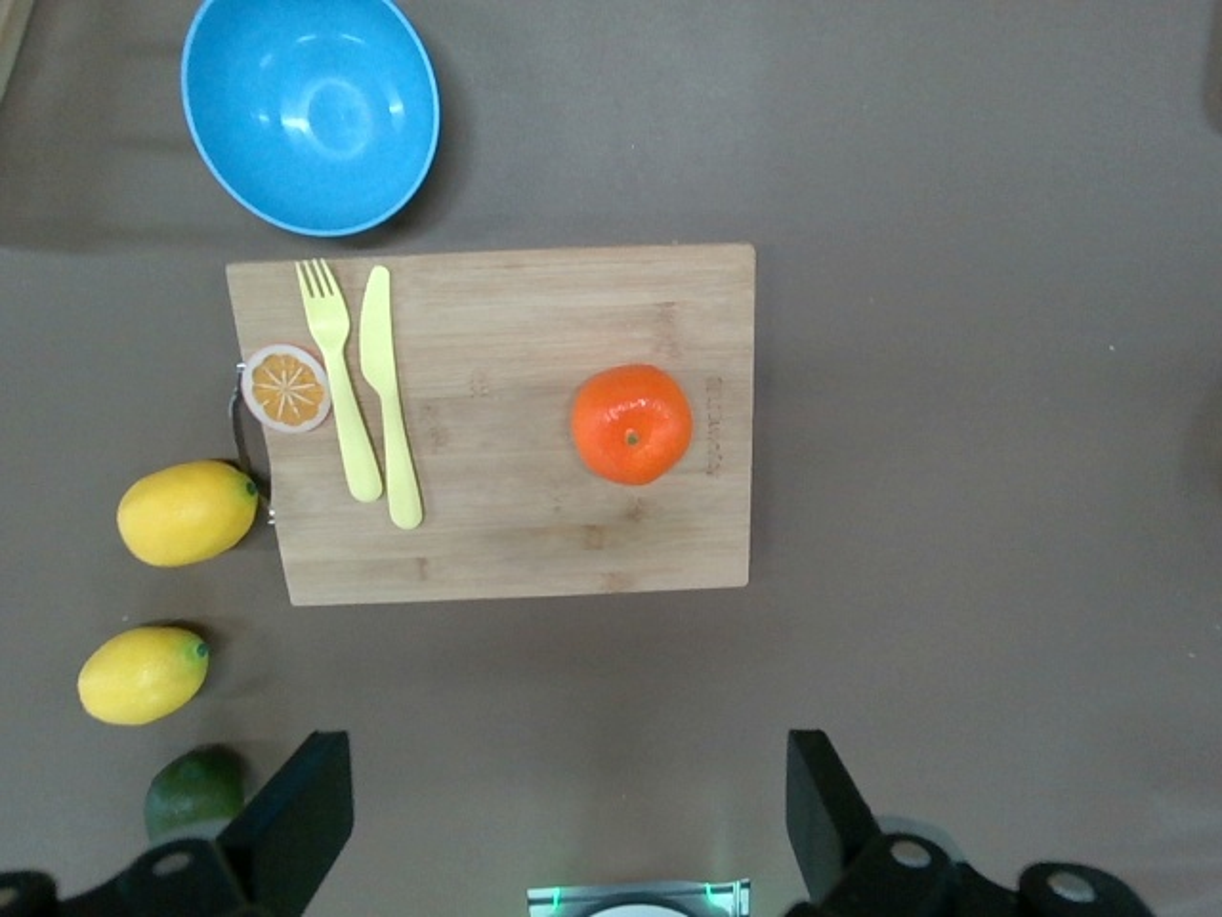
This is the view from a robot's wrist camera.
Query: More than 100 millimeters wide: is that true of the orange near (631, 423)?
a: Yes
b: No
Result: b: No
